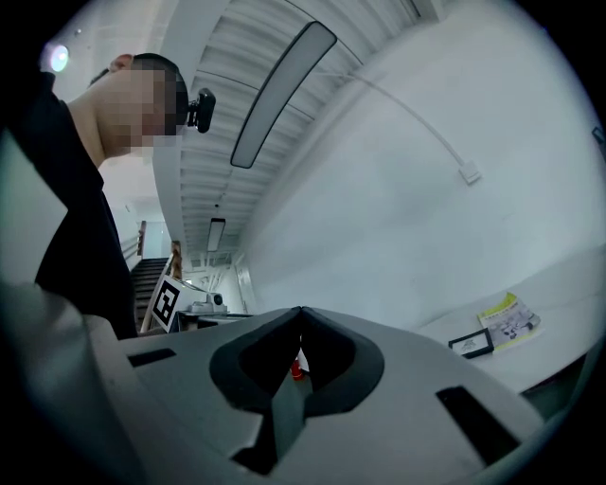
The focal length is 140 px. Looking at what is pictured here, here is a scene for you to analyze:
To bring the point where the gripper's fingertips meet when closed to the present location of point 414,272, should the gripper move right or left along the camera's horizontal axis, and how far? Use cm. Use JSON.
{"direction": "right", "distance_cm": 63.3}

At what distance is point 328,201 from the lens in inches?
45.48

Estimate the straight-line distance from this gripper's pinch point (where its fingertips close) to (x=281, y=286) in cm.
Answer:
176.7

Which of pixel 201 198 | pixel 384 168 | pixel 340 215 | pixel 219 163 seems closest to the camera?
pixel 384 168

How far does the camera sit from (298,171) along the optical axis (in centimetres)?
144.3

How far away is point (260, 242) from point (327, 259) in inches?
53.52

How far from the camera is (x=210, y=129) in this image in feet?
3.287

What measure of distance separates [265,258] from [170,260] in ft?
5.268

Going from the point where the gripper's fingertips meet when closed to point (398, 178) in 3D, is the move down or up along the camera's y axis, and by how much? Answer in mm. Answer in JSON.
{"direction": "up", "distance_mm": 420}

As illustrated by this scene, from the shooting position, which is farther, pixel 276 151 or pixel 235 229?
pixel 235 229

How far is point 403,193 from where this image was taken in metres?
0.708

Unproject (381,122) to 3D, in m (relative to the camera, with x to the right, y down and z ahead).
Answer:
(0.533, -0.805, 0.743)

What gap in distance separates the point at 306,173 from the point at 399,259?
1.121 metres

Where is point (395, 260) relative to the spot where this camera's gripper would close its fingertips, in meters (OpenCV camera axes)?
(0.558, 0.075, 0.658)

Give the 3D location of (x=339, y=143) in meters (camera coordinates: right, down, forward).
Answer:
(0.296, -0.794, 1.028)

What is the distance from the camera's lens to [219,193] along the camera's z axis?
5.996ft

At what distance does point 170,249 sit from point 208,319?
9.335 feet

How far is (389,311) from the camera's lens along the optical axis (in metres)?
0.779

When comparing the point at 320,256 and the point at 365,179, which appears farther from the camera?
the point at 320,256

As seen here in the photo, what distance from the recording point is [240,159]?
1.083m

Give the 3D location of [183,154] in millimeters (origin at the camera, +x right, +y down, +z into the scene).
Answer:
(-1255, -885, 1089)

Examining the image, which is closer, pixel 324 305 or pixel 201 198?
pixel 324 305

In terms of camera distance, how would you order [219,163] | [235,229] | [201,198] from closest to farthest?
[219,163] < [201,198] < [235,229]

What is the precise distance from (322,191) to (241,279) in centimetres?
283.8

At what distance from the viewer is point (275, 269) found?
1882mm

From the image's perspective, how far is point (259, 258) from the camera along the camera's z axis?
2261mm

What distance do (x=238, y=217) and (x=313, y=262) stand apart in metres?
1.899
